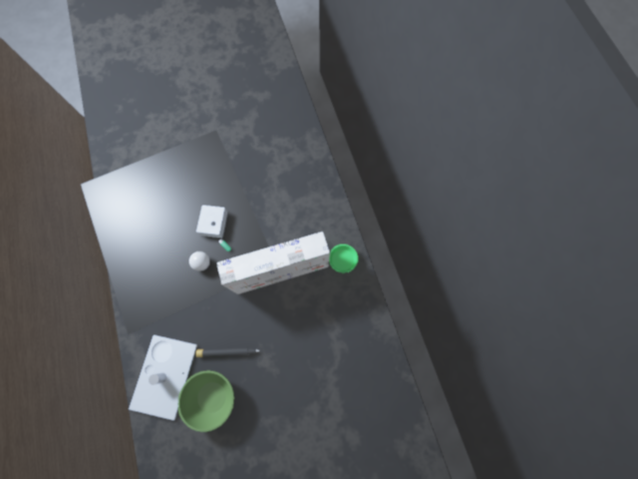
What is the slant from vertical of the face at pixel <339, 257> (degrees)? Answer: 89
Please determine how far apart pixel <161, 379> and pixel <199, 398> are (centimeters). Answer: 8
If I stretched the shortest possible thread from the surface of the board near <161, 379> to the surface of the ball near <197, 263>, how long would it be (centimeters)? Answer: 14
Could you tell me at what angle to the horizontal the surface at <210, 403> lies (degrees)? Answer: 0
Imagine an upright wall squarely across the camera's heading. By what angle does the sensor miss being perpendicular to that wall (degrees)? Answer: 16
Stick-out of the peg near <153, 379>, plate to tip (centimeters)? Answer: 4
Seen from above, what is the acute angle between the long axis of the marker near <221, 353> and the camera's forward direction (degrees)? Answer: 88
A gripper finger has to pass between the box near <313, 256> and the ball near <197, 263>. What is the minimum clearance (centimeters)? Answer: 5
